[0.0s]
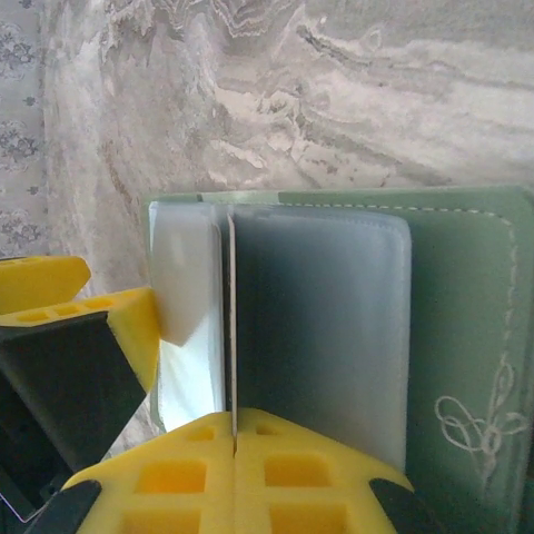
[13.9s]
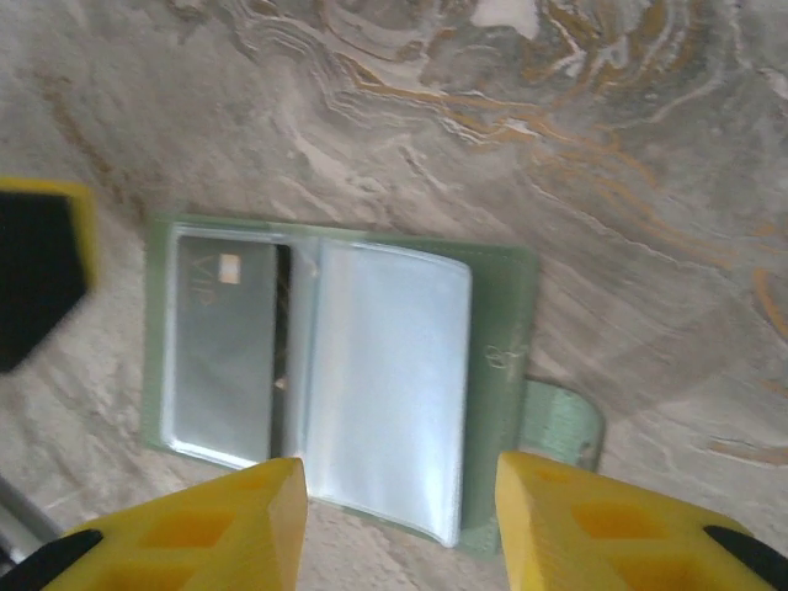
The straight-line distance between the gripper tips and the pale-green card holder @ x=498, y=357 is 0.073 m.
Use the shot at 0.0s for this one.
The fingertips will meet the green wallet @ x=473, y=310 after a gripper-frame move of 0.035 m right, 0.038 m up and 0.014 m back.
